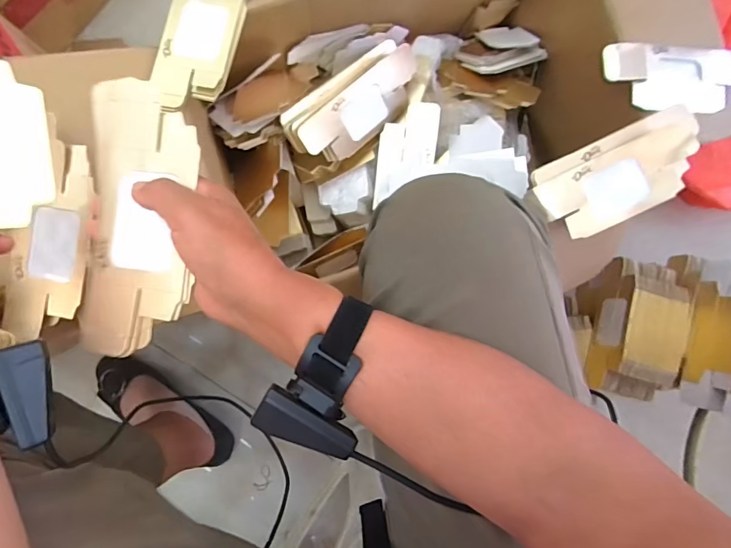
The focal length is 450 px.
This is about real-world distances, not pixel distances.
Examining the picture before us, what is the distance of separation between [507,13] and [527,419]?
0.69 meters

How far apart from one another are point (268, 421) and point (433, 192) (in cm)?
19.8

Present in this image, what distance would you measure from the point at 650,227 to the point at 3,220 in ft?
3.17

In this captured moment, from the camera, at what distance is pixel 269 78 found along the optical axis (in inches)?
24.97

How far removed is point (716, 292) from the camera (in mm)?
628

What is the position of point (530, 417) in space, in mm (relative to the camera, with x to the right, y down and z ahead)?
(95, 83, 263)

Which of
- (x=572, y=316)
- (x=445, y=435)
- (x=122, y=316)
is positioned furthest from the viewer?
(x=572, y=316)

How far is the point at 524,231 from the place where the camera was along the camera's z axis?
31.6cm

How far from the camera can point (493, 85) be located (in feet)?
2.10

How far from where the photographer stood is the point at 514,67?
643 millimetres

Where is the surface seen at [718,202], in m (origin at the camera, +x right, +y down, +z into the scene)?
(0.590, -0.121, 0.773)

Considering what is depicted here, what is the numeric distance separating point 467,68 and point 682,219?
509 millimetres

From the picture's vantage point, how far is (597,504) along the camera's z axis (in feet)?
0.77

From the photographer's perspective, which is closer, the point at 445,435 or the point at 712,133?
the point at 445,435

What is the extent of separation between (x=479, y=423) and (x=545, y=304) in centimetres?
10.7

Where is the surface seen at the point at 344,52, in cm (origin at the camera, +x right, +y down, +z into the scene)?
(-3.1, -31.8, 64.1)

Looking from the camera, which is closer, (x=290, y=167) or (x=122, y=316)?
(x=122, y=316)

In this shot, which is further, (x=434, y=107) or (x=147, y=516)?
(x=434, y=107)

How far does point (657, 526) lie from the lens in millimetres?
217

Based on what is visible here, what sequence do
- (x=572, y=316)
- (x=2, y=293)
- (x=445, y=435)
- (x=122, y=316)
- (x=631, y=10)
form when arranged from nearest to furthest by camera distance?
1. (x=445, y=435)
2. (x=122, y=316)
3. (x=2, y=293)
4. (x=631, y=10)
5. (x=572, y=316)

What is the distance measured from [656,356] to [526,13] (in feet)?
1.78

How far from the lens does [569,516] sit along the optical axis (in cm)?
24.5

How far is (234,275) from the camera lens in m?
0.27
